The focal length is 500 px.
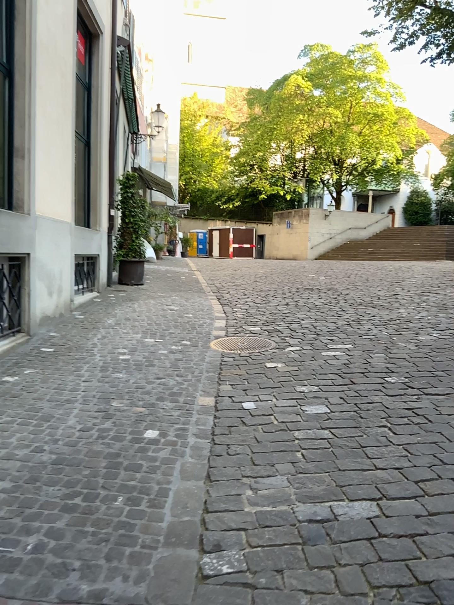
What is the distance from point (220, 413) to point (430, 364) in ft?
7.42

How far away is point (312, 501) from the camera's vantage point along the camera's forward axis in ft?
7.77

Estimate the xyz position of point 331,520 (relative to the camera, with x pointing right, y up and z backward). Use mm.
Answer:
(463, -990, -2225)

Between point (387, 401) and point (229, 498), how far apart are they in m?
1.79

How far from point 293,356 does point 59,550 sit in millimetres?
3167

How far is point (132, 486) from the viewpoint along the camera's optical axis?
2.45m

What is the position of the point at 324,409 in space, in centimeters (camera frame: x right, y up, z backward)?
(69, -80, -357)

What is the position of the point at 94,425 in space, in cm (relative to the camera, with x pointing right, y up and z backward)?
(-82, -81, -315)

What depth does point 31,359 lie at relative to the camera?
14.7 ft

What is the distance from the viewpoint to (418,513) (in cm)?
231

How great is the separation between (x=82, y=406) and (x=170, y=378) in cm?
85

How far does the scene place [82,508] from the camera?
226 centimetres

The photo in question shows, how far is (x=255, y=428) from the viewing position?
126 inches

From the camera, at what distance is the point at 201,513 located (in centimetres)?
227

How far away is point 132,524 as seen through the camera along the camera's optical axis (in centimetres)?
215

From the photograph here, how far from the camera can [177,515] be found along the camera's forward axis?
2240mm

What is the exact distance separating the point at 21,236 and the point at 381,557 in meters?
3.93
